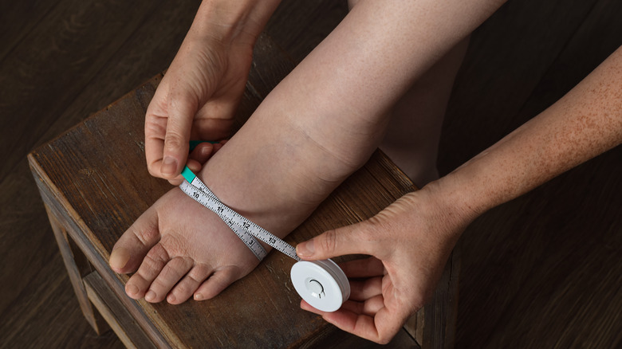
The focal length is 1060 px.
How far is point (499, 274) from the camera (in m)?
1.325
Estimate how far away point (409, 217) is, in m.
0.904
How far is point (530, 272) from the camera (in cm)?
132.5
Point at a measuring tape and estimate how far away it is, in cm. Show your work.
Location: (302, 273)
Edges: (183, 174), (344, 300)
Size in the image = √((344 - 183)² + (300 - 174)²) = 204 px
Actual size ≈ 17.5 cm
Depth = focal length · actual size / size in the image = 1060 · 17.5 / 204 = 90.9 cm
